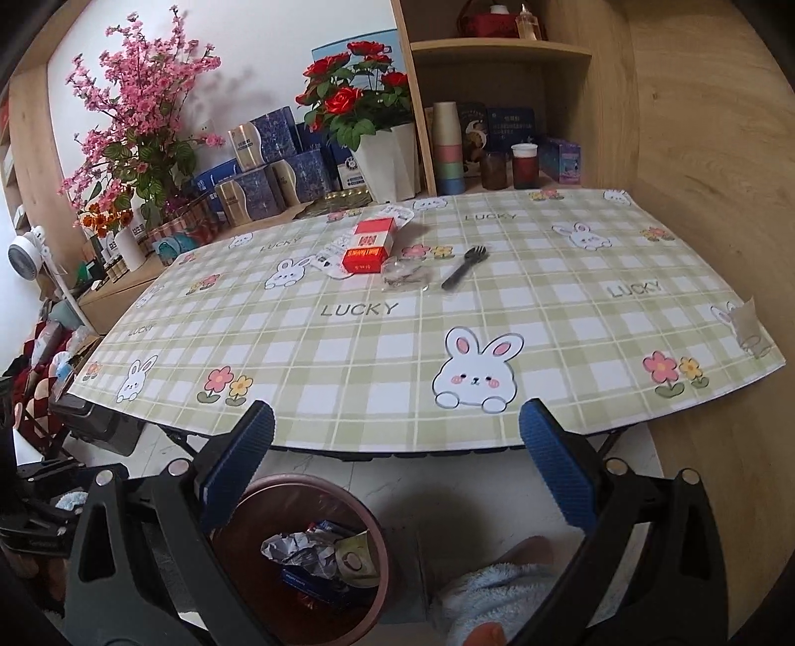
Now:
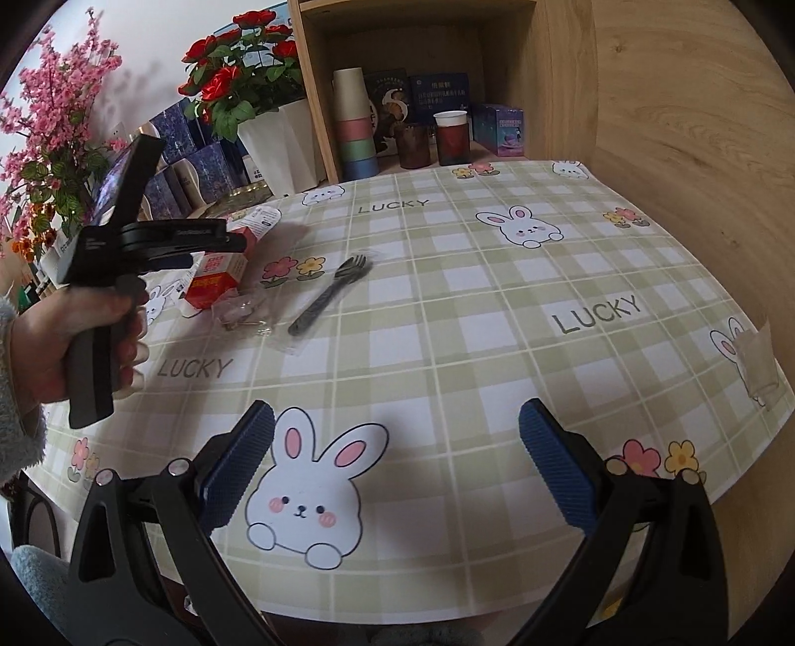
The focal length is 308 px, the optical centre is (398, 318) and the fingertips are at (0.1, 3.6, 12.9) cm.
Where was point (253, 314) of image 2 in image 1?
[412, 274]
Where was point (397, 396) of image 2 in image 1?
[524, 321]
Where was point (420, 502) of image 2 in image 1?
[547, 371]
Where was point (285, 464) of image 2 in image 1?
[460, 356]
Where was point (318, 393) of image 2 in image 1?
[473, 319]
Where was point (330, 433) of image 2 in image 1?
[487, 339]
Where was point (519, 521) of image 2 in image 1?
[602, 382]
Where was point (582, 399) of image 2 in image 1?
[626, 329]
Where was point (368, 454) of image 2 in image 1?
[513, 349]
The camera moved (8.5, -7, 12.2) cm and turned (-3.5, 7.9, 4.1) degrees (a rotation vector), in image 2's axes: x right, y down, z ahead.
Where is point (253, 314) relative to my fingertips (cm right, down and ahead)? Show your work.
In image 1: (412, 274)
Lens distortion: too large to triangulate
Depth ≈ 24.1 cm
Right of the camera ≈ -12.4 cm
Down from the camera ≈ -0.4 cm
Offset = (right, down, depth) − fingertips = (-12.4, -0.4, 24.1) − (0.1, 3.6, 12.9) = (-12.5, -4.0, 11.2) cm
Between the fingers? no
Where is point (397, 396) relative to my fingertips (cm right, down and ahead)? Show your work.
In image 1: (524, 321)
Lens distortion: small
With the camera's turn undone = (524, 321) rotated by (3.5, -7.9, -4.1) degrees = (476, 295)
Shift in y = 295 − 396 = -101 px
Pixels from centre = 295 − 318 = -23 px
Depth = (focal length × move down − pixels from centre × move ahead) / shift = (308 × (-7) − (-23) × 12.2) / (-101) = (-2156 − (-280.6)) / (-101) = -1875.4 / (-101) = 18.6 cm
Right of the camera = (x − centre x) × depth / focal length = (397 − 398) × 18.6 / 308 = -0.1 cm
Down from the camera = (y − centre y) × depth / focal length = (396 − 318) × 18.6 / 308 = 4.7 cm
Offset = (right, down, depth) − fingertips = (-0.1, 4.7, 18.6) − (0.1, 3.6, 12.9) = (-0.2, 1.1, 5.7) cm
Between the fingers? no
